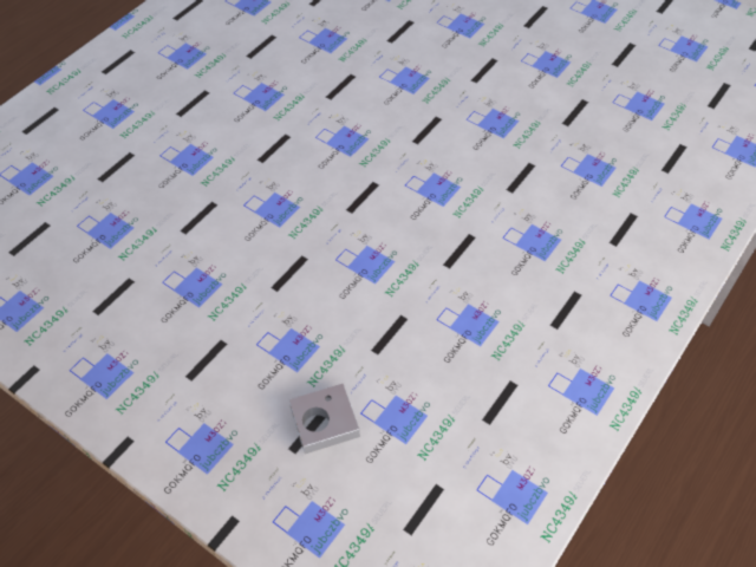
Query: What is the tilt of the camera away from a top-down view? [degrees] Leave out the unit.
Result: 35
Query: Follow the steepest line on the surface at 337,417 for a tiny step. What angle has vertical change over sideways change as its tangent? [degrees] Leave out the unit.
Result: 0
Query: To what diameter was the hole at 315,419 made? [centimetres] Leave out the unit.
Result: 3.3
